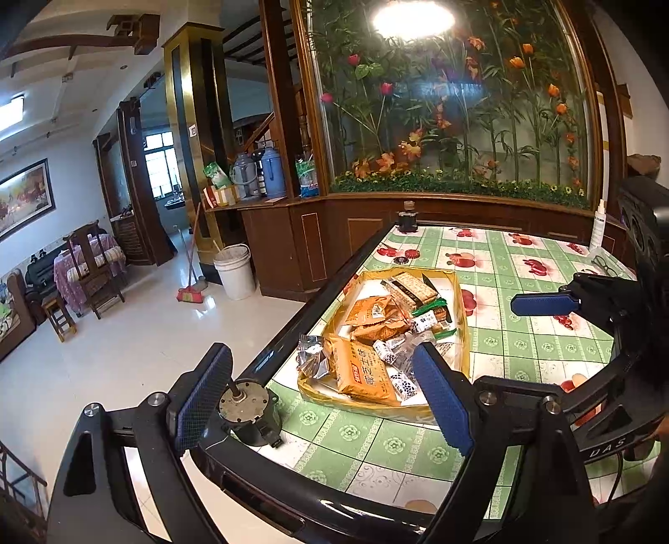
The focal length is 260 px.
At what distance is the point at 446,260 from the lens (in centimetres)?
56.7

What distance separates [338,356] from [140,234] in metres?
3.977

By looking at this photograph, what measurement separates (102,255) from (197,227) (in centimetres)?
131.6

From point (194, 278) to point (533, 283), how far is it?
2789 mm

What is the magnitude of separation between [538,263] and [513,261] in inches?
3.25

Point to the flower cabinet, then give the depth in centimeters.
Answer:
(451,103), 106.0 centimeters

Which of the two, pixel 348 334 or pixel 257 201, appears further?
pixel 257 201

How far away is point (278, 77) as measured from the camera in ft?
4.424

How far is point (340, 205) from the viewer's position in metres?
1.586

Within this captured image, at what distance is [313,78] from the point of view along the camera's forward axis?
128.0 centimetres

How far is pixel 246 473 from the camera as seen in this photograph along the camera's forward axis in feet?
0.645

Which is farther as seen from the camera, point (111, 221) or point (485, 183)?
point (111, 221)

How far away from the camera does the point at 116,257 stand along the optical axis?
235.6 centimetres

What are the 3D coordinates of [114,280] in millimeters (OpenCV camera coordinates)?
(-2487, 74, 2361)

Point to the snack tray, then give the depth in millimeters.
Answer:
[463, 330], 299 millimeters

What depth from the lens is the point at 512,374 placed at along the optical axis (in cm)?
25.5

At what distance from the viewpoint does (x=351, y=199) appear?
153.3cm

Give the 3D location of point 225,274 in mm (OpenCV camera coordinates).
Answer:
(-774, 2, 1977)

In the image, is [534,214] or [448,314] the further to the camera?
[534,214]
